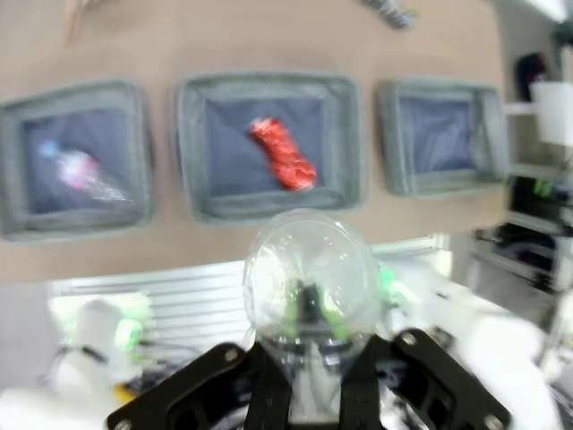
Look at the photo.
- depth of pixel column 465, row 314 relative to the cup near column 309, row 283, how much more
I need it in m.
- 0.506 metres
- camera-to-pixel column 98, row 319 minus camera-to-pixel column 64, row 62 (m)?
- 0.185 metres
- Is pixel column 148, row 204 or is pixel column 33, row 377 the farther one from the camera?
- pixel column 33, row 377
